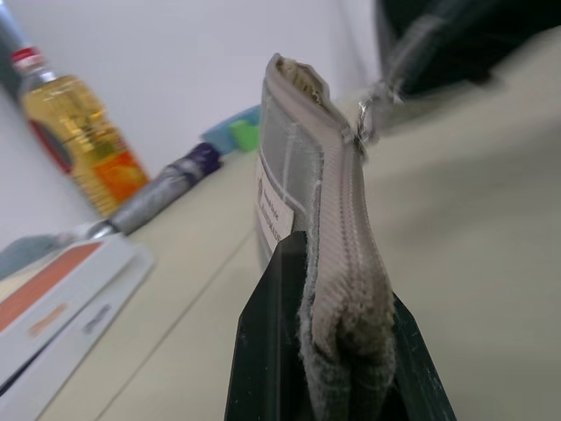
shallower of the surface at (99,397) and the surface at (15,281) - the surface at (99,397)
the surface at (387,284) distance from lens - 60 millimetres
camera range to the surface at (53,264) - 341 millimetres
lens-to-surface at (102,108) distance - 552 millimetres
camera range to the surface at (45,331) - 262 millimetres
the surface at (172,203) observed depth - 543 millimetres
